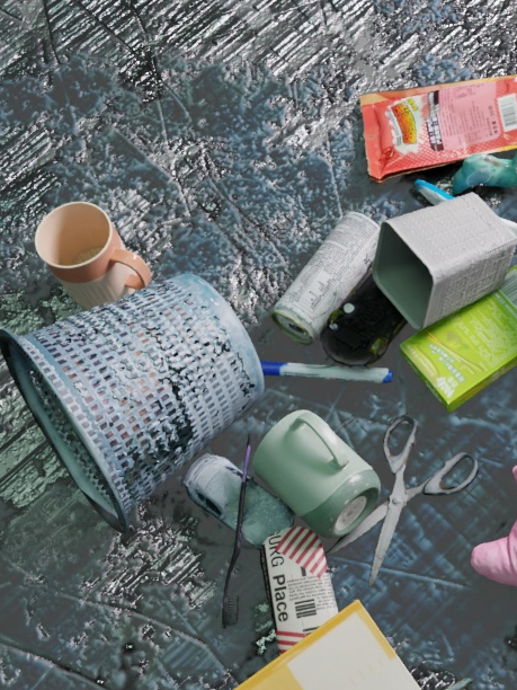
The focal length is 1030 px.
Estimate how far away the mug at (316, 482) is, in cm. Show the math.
Edge pixels: (267, 431), (361, 522)
Actual size ≈ 12.5 cm
Apparent size = sqrt((361 - 267)^2 + (522 - 431)^2) = 131 px
Distance = focal length * actual size / apparent size = 1030 * 12.5 / 131 = 98.3 cm
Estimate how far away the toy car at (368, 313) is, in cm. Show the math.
Edge pixels: (387, 297), (329, 358)
Actual size ≈ 8.8 cm
Apparent size = sqrt((387 - 329)^2 + (358 - 297)^2) = 84 px
Distance = focal length * actual size / apparent size = 1030 * 8.8 / 84 = 107.9 cm
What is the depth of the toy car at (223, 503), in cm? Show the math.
Edge pixels: (192, 463), (278, 532)
Actual size ≈ 11.0 cm
Apparent size = sqrt((278 - 192)^2 + (532 - 463)^2) = 110 px
Distance = focal length * actual size / apparent size = 1030 * 11.0 / 110 = 103.0 cm
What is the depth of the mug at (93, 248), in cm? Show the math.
Edge pixels: (53, 209), (122, 296)
Actual size ≈ 12.2 cm
Apparent size = sqrt((122 - 53)^2 + (296 - 209)^2) = 111 px
Distance = focal length * actual size / apparent size = 1030 * 12.2 / 111 = 113.2 cm
